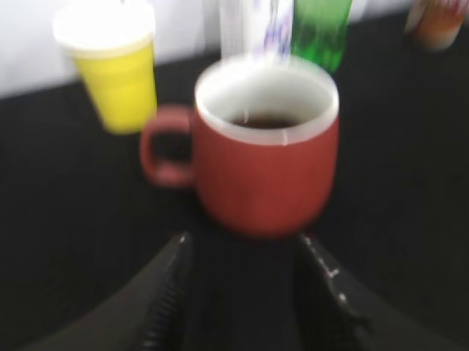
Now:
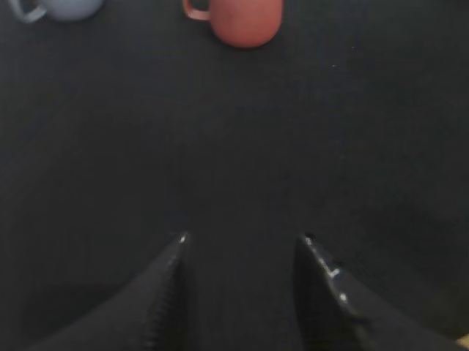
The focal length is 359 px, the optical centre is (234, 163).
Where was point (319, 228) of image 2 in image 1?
out of view
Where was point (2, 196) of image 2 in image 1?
out of view
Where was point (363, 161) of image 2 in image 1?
out of view
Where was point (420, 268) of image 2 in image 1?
out of view
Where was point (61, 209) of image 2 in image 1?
out of view
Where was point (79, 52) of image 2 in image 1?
out of view
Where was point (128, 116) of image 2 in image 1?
out of view
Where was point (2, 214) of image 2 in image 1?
out of view
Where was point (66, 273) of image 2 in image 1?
out of view
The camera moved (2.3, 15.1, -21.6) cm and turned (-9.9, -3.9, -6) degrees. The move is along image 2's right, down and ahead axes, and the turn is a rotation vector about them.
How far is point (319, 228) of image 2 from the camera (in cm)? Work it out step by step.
In image 1: out of view, so can't triangulate
Estimated depth ≈ 30.2 cm
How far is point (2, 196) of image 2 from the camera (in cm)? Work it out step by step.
In image 1: out of view, so can't triangulate
Estimated depth ≈ 32.1 cm
